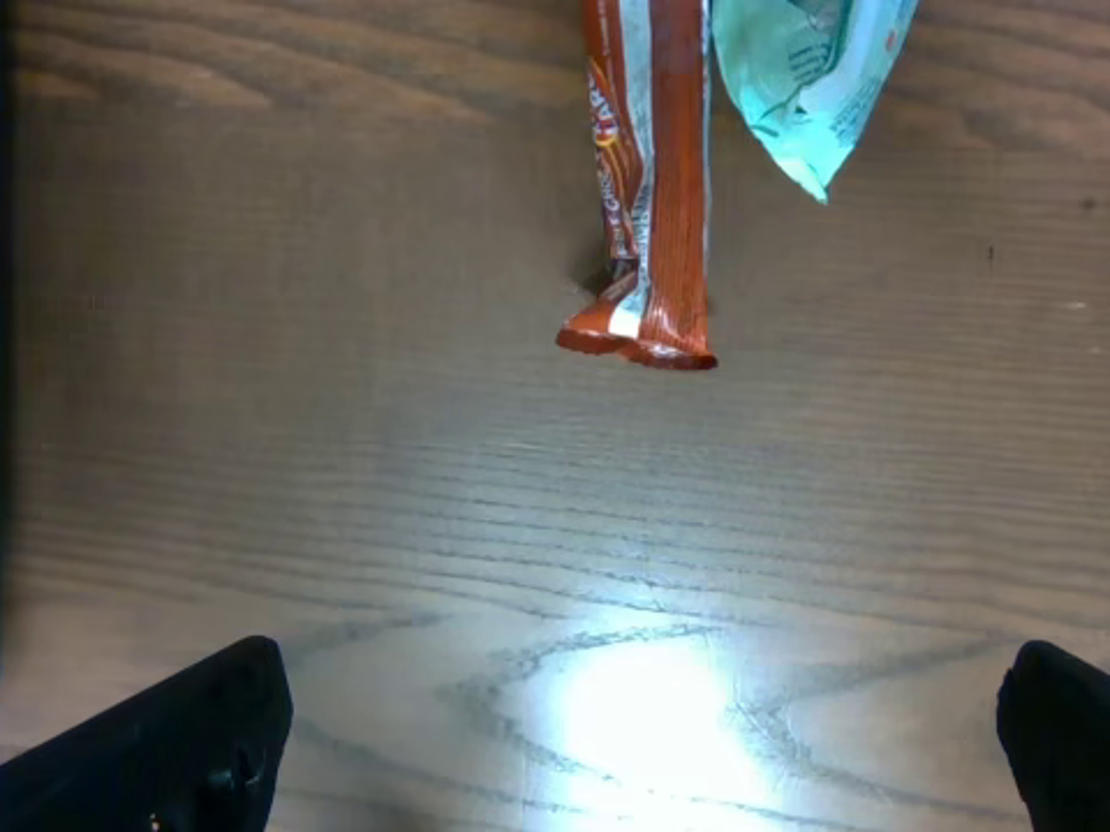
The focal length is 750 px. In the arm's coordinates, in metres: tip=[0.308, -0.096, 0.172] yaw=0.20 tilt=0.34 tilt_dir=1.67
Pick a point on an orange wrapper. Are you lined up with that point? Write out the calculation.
Orange wrapper: at (646, 188)
Going straight down, the gripper lands at: (618, 451)
Error right in the image ≈ 0.007 m
Error up in the image ≈ 0.086 m
Image right, in the arm's axes = (cos(yaw), sin(yaw)) = (cos(0.20), sin(0.20)) = (0.980, 0.199)
Image up, in the arm's axes = (-sin(yaw), cos(yaw)) = (-0.199, 0.980)
Move = error right × image right + error up × image up = 0.007 × (0.980, 0.199) + 0.086 × (-0.199, 0.980) = (-0.010, 0.086) m
New position = tip + move = (0.308, -0.096) + (-0.010, 0.086) = (0.298, -0.010) m
Length of the move = √((-0.010)² + 0.086²) = 0.087 m
Lined up (within 0.02 m)? 0.087 ≥ 0.02, so no
